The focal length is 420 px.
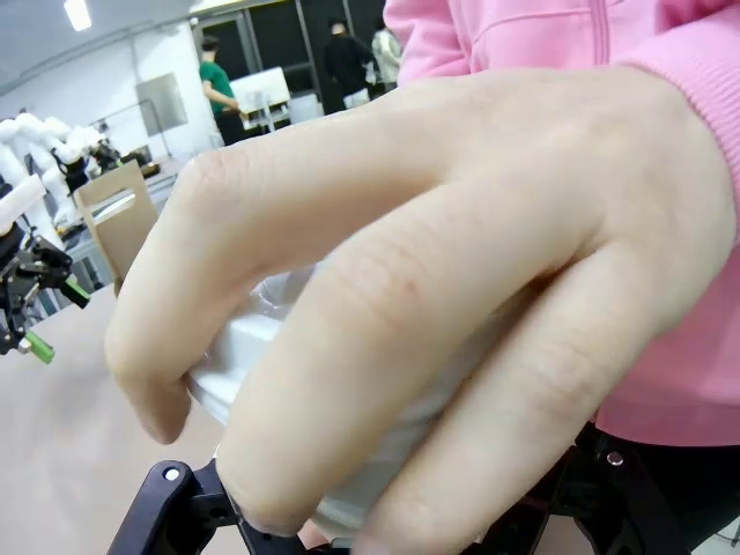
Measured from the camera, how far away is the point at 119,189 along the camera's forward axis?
1.410ft

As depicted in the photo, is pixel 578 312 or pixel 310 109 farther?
pixel 310 109

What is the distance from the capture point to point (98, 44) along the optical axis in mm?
4121

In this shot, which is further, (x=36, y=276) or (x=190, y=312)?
(x=36, y=276)

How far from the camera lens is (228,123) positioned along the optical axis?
3.855 metres

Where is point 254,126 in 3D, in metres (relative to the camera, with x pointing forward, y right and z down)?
(4.481, -1.325, -1.848)

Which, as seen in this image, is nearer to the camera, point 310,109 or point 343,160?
point 343,160

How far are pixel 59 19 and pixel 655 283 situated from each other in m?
5.282

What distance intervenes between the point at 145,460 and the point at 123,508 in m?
0.055

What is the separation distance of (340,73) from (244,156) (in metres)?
4.462

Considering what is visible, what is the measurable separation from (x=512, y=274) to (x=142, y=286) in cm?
6.6

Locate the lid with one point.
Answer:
(271, 308)

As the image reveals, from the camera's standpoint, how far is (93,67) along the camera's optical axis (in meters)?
4.219

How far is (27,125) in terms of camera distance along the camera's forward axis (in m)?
1.464

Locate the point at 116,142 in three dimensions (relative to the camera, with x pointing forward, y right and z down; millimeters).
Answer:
(4783, -3469, -1975)

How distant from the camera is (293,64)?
18.347 feet

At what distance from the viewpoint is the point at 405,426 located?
73 mm

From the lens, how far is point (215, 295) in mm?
75
